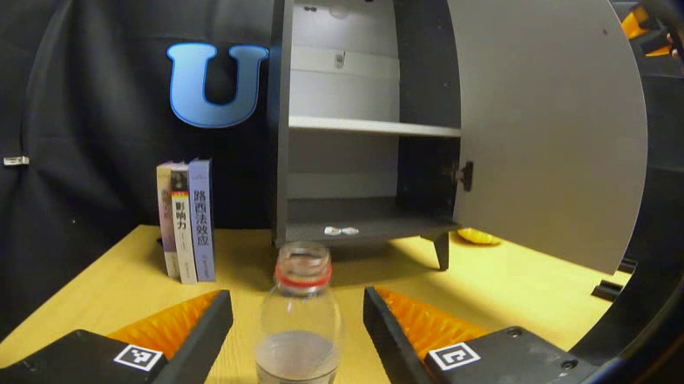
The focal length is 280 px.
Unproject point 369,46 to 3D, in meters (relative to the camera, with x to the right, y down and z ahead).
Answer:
(0.094, -0.455, 0.680)

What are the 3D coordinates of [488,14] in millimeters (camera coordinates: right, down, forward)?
(294, -350, 362)

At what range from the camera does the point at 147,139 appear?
649 mm

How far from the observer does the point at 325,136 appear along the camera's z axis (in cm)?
67.5

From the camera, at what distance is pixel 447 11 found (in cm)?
46.5

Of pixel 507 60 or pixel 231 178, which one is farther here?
pixel 231 178

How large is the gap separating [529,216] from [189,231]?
1.833 ft

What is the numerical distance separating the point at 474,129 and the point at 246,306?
0.538 metres

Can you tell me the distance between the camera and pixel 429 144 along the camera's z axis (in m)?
0.614

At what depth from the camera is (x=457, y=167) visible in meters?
0.526

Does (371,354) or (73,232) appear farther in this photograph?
(73,232)

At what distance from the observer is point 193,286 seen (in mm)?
440

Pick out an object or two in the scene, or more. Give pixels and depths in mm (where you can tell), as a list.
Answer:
- cabinet (350,105): 692 mm
- wooden counter (525,280)
- small white scrap (343,231): 491 mm
- bottle (298,332)

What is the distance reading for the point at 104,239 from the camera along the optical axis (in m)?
0.644

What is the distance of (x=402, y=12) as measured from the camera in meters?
0.643

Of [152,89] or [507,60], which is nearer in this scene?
[507,60]

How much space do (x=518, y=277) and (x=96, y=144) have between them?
3.925ft

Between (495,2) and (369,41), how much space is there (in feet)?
1.366
